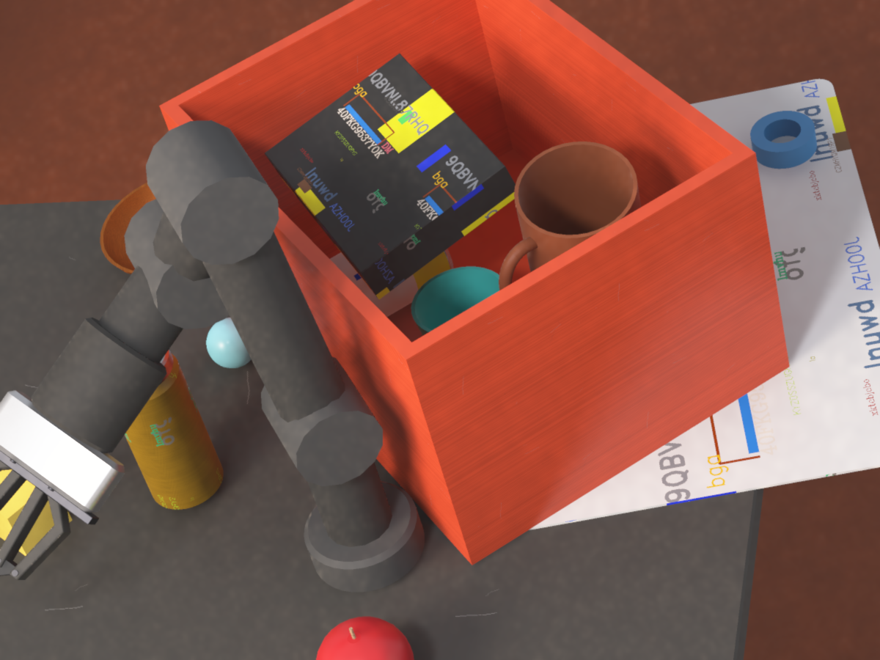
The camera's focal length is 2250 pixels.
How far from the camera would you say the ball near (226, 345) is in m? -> 1.87 meters
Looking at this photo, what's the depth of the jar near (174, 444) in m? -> 1.74 meters
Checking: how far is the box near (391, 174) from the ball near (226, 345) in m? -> 0.22 meters
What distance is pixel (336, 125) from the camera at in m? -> 1.82 meters
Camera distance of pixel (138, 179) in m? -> 3.31 meters
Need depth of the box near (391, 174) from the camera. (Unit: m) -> 1.76 meters
